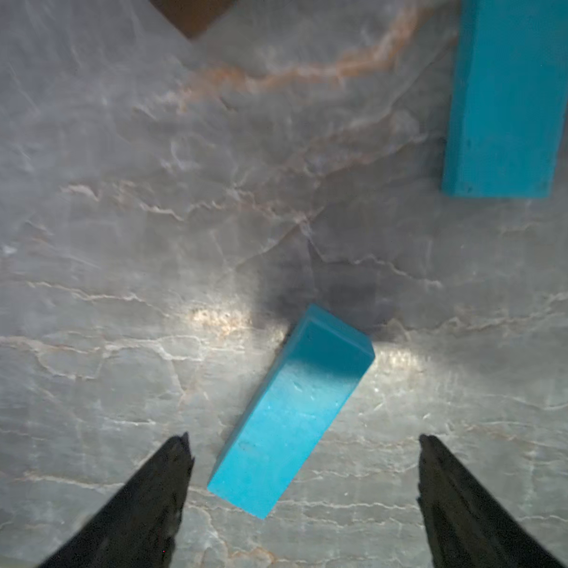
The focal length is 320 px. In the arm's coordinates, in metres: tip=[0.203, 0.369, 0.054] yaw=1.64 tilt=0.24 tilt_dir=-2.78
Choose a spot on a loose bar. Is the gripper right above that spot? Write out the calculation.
Loose bar: at (288, 394)
Going straight down, the gripper lands at: (305, 403)
Offset right in the picture: about -0.006 m
Offset up in the picture: about 0.003 m
Picture right, in the arm's axes = (cos(yaw), sin(yaw)) = (cos(1.64), sin(1.64)) = (-0.069, 0.998)
Picture up, in the arm's axes = (-sin(yaw), cos(yaw)) = (-0.998, -0.069)
Move = offset right * picture right + offset up * picture up = -0.006 * (-0.069, 0.998) + 0.003 * (-0.998, -0.069) = (-0.003, -0.006) m
Goal = tip + move = (0.203, 0.369) + (-0.003, -0.006) = (0.200, 0.363) m
Length of the move = sqrt((-0.003)^2 + (-0.006)^2) = 0.007 m
Lined up (within 0.02 m)? 0.007 < 0.02, so yes
